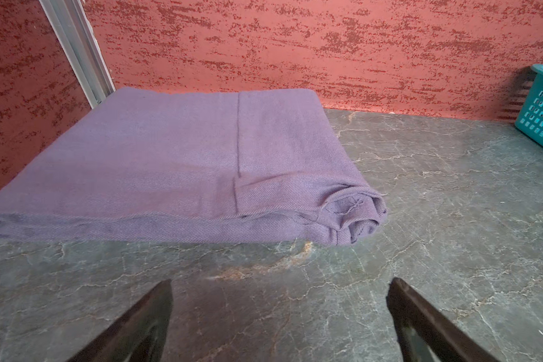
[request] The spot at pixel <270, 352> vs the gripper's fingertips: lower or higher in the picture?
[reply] In the picture, the spot at pixel <270, 352> appears lower than the gripper's fingertips.
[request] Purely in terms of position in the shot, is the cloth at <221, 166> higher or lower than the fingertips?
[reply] In the shot, the cloth at <221, 166> appears higher than the fingertips.
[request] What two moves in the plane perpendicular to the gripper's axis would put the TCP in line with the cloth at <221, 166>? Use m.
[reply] The gripper should go 0.070 m left and 0.029 m down.
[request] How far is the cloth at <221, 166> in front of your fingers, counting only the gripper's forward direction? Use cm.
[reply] Around 17.0 cm forward.
